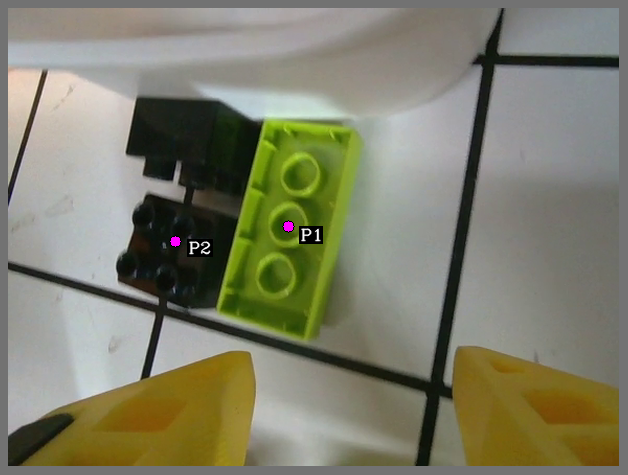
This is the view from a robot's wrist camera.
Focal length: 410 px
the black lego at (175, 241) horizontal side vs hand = left
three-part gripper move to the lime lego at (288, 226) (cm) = left by 1.9, up by 1.3, forward by 4.6
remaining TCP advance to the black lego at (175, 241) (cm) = 4.1
